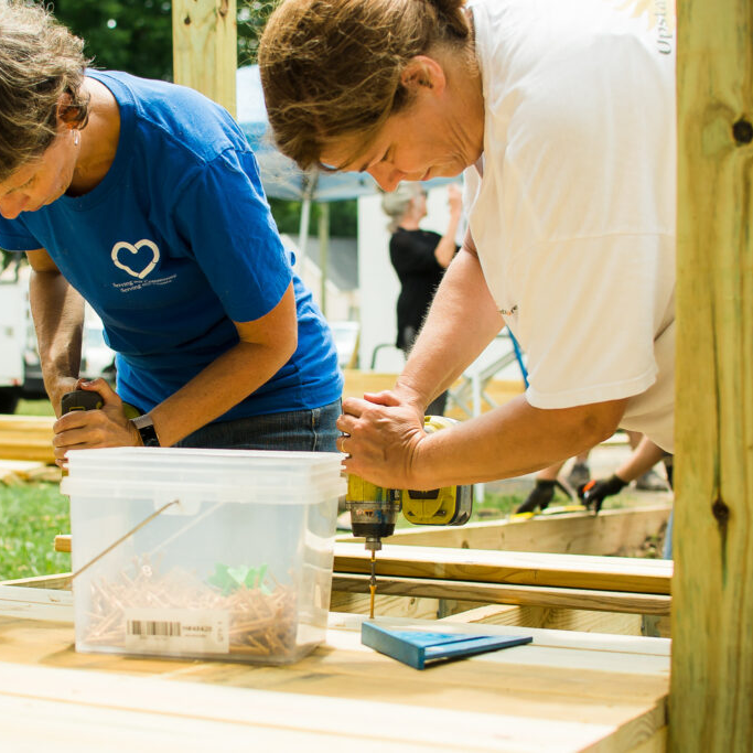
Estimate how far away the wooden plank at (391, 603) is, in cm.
295.5
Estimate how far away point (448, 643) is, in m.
1.58
